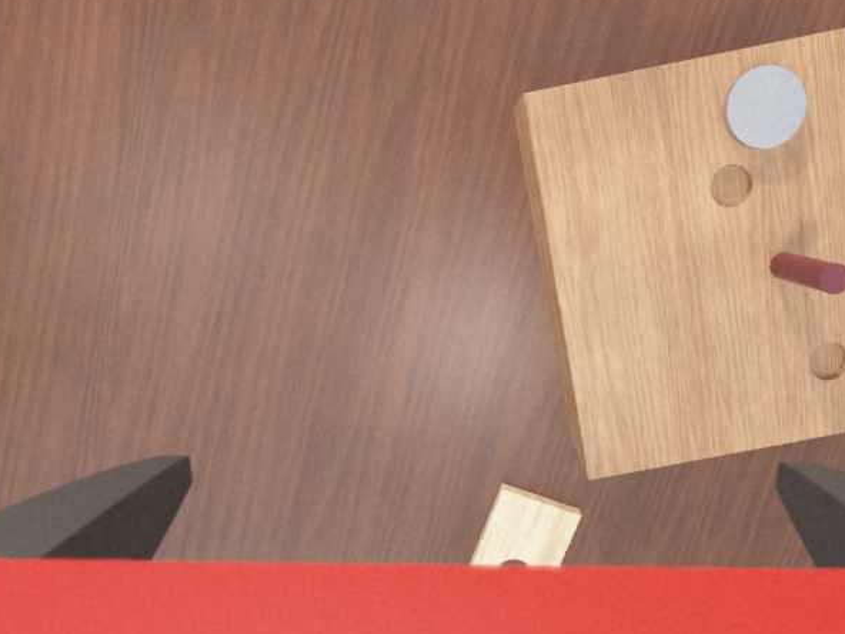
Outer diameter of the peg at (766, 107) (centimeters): 4
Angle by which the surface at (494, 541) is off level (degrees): 0
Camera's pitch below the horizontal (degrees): 79
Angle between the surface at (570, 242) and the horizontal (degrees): 0
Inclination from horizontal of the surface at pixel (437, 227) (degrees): 0
